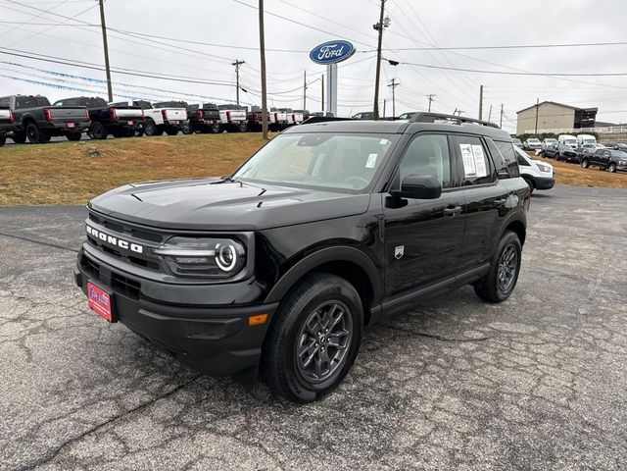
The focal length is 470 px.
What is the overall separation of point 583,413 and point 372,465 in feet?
4.76

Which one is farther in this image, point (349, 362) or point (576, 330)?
point (576, 330)

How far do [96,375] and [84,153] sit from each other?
581 inches

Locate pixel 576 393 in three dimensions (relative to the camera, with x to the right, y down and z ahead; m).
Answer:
(1.74, 1.05, 3.12)

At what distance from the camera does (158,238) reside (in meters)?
2.59

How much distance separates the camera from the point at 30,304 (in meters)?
4.42

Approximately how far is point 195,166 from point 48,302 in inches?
519

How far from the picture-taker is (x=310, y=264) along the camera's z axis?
2.71 meters

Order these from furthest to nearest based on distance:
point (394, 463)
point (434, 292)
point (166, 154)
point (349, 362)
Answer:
1. point (166, 154)
2. point (434, 292)
3. point (349, 362)
4. point (394, 463)

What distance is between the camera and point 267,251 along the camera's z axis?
2520mm

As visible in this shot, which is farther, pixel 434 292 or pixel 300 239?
pixel 434 292

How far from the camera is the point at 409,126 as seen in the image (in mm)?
3627

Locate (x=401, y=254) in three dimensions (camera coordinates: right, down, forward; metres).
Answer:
(0.62, 0.14, 3.36)

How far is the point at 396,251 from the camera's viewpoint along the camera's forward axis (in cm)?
331

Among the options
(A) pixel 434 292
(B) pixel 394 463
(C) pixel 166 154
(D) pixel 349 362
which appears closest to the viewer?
(B) pixel 394 463

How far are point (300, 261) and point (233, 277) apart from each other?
0.40 meters

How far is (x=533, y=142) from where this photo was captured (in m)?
50.8

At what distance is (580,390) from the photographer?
10.4 feet

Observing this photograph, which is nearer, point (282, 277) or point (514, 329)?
point (282, 277)

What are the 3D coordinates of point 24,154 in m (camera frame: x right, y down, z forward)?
(-9.38, -2.62, 15.28)

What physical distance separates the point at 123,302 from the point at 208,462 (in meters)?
0.99

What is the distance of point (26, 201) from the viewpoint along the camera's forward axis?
10.6 m

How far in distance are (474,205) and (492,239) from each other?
0.57 m
